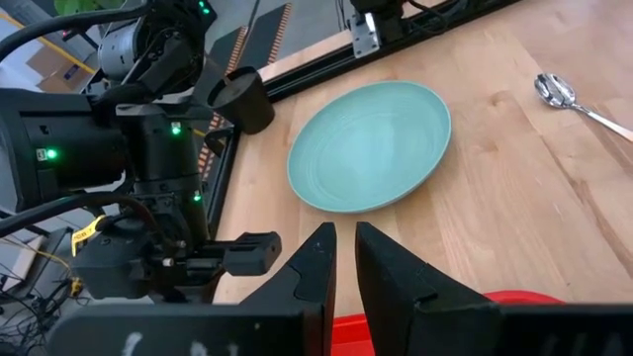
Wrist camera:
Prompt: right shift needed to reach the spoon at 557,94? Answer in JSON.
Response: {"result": true}

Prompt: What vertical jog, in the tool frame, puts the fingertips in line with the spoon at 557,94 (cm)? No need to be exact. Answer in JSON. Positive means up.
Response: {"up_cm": 2}

